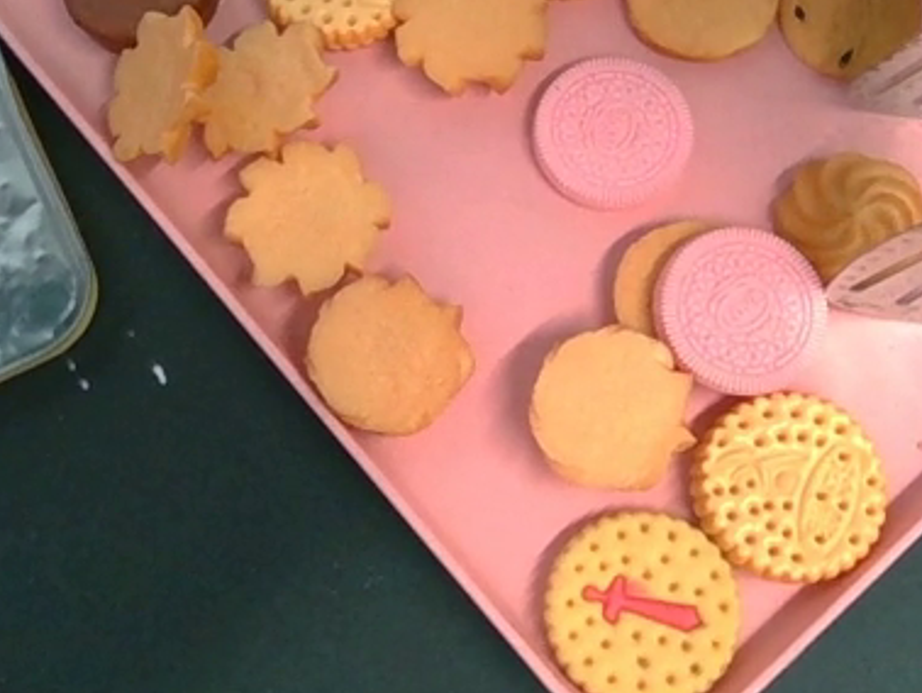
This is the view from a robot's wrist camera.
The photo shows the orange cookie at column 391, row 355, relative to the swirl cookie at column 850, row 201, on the left.
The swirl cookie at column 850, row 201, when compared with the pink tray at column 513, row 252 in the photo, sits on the right.
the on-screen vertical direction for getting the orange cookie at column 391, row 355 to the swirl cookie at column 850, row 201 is up
